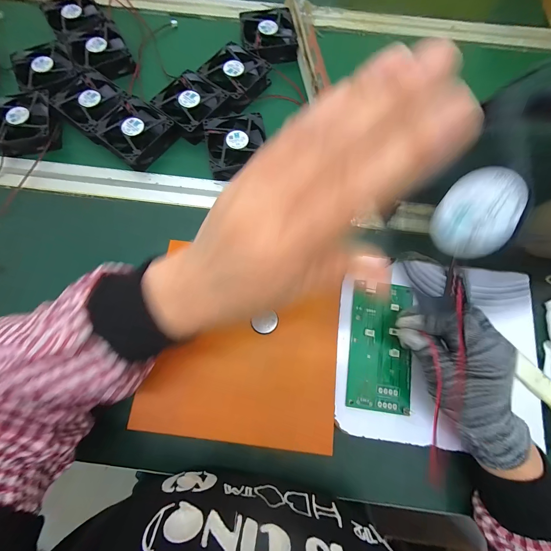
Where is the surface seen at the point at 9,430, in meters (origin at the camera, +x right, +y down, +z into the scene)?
(-0.181, 0.105, 0.176)

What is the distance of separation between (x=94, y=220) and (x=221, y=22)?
43.9 centimetres

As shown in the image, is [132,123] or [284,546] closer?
[284,546]

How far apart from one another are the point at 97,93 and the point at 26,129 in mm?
111

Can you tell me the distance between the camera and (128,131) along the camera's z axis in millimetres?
349

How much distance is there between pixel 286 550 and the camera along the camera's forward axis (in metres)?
0.187

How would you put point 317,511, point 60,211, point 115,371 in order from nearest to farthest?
point 115,371 → point 317,511 → point 60,211

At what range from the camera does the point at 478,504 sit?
25.5 centimetres

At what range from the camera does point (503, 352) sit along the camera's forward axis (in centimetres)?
21.2

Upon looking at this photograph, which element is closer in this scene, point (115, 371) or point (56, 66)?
point (115, 371)

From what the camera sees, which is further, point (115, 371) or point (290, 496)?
point (290, 496)

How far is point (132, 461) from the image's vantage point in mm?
271

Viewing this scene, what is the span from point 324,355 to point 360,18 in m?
0.541

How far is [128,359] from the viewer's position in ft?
0.586

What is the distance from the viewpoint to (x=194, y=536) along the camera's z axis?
18.0cm

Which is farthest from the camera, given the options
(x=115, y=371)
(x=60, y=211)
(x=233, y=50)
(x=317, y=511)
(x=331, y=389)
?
(x=60, y=211)

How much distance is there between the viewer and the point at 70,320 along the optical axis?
0.172 meters

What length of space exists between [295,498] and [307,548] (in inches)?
1.68

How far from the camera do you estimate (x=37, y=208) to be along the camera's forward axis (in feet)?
1.389

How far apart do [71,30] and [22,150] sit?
0.199 metres

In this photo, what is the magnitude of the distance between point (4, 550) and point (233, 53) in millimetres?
564

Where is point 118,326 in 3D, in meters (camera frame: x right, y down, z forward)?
(-0.106, 0.035, 0.177)

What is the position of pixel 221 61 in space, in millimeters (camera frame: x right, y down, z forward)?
(-79, -311, 392)
